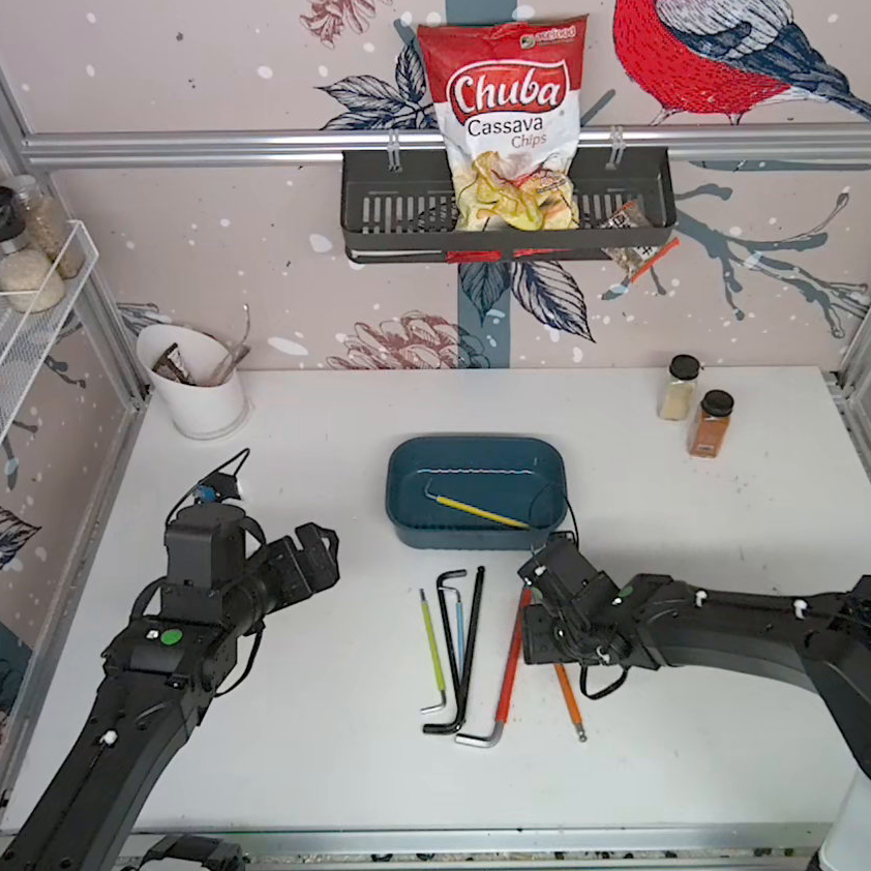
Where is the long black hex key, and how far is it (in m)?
(480, 573), 1.002 m
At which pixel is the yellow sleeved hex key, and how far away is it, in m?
(425, 482), 1.092 m
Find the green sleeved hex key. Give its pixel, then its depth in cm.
(431, 640), 94.6 cm
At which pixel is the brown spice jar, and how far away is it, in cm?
(708, 440), 110.1 cm
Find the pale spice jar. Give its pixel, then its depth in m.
(678, 402), 1.159 m
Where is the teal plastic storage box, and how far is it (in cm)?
(457, 492), 111.2 cm
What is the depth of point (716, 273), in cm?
116.2
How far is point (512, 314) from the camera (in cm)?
120.6
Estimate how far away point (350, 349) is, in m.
1.239
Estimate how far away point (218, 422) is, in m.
1.140
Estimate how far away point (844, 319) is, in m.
1.219
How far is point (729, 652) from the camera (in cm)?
58.3
